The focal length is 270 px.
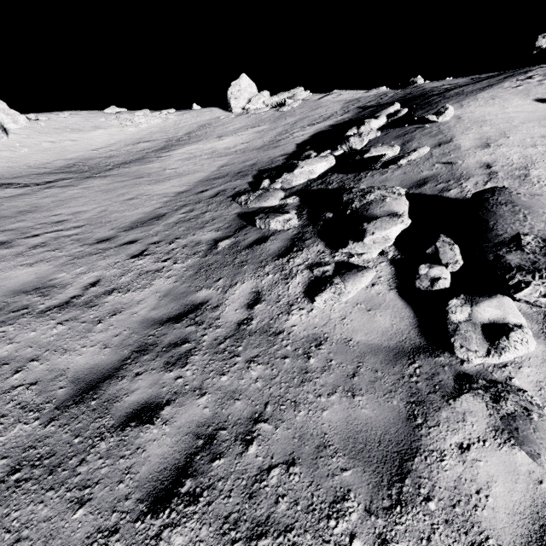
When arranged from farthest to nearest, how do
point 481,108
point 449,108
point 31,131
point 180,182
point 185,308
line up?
point 31,131
point 180,182
point 481,108
point 449,108
point 185,308

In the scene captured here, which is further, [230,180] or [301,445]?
[230,180]

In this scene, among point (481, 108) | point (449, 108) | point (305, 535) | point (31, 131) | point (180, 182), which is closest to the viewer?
point (305, 535)

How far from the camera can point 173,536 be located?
7.97 feet

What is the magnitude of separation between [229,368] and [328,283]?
6.86 feet

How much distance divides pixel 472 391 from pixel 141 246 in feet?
25.3

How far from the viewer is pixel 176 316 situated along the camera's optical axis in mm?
5148

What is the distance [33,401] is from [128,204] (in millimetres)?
8983

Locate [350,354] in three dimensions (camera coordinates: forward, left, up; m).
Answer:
(3.78, -1.07, -1.13)

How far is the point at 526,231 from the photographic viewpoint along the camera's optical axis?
12.4 feet

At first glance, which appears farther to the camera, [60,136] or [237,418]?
[60,136]

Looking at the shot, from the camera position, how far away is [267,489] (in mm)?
2609

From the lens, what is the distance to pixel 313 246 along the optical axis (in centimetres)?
556

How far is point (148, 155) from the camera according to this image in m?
19.8

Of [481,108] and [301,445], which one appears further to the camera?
[481,108]

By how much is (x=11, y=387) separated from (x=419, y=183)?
8658mm

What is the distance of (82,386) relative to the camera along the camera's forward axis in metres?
4.08

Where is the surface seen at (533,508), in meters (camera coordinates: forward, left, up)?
(2.27, -2.17, -1.95)

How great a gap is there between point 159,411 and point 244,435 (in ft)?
3.98

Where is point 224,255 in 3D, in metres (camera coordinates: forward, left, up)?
(6.47, 1.14, 0.41)

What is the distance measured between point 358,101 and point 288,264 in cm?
1785

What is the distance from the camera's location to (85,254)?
7.75 metres

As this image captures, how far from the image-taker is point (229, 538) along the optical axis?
7.72 ft
